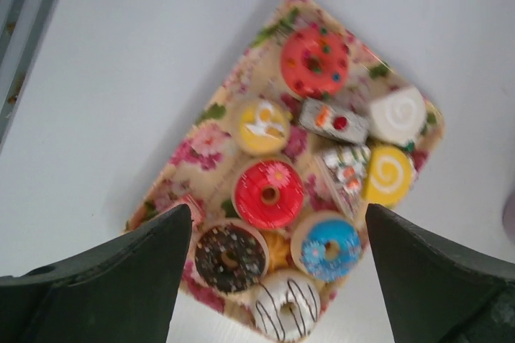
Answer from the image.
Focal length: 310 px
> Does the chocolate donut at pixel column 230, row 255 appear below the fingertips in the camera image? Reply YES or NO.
YES
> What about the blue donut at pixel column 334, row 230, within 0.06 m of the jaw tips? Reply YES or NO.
NO
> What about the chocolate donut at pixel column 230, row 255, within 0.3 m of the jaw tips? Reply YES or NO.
YES
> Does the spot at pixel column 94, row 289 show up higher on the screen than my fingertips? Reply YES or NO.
NO
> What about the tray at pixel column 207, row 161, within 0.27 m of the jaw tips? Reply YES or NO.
YES
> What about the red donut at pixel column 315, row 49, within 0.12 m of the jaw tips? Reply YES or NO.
NO
